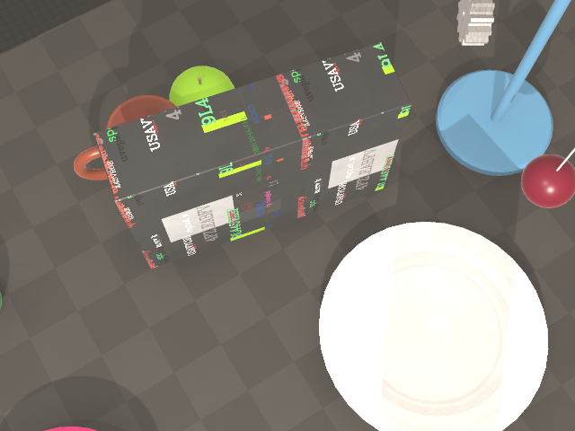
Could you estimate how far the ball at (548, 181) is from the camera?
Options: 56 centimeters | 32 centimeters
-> 56 centimeters
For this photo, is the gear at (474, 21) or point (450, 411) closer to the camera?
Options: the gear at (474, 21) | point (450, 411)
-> the gear at (474, 21)
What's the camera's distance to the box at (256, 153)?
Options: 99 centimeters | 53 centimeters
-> 53 centimeters
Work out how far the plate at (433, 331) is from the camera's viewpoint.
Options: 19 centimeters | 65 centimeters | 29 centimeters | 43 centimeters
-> 65 centimeters
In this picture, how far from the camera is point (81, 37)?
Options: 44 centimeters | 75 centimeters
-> 75 centimeters
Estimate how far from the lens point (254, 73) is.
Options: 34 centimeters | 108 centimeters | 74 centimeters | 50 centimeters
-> 74 centimeters
